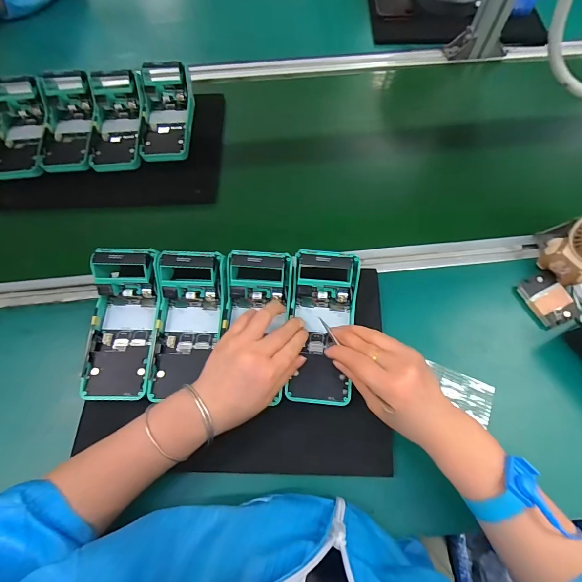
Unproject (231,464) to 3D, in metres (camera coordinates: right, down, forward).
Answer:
(-0.062, 0.181, 0.355)

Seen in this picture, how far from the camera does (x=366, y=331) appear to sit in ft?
1.166

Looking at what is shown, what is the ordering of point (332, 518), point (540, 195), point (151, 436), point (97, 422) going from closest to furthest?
point (332, 518) → point (151, 436) → point (97, 422) → point (540, 195)

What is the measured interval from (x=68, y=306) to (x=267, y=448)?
0.334 m

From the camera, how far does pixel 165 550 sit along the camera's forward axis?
23.1 cm

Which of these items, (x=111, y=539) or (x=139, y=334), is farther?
(x=139, y=334)

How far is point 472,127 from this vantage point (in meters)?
0.580

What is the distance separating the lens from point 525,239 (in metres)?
0.495

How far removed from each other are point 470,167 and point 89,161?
2.111ft

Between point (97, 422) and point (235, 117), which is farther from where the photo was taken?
point (235, 117)

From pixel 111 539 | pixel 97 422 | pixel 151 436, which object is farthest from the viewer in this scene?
pixel 97 422

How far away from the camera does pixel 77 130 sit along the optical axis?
0.583 metres

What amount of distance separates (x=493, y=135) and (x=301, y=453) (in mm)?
586

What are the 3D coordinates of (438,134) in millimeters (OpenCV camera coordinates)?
(259, -276, 598)

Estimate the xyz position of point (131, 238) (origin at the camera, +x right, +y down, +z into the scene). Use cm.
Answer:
(-44.1, -14.5, 93.8)

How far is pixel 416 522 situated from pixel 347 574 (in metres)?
0.196

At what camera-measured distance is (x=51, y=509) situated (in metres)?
0.279

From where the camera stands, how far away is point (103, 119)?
588mm

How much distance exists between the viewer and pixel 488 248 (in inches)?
19.14

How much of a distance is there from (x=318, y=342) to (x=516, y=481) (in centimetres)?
22.1

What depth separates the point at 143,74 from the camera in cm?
57.2

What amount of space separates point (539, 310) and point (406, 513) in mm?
298
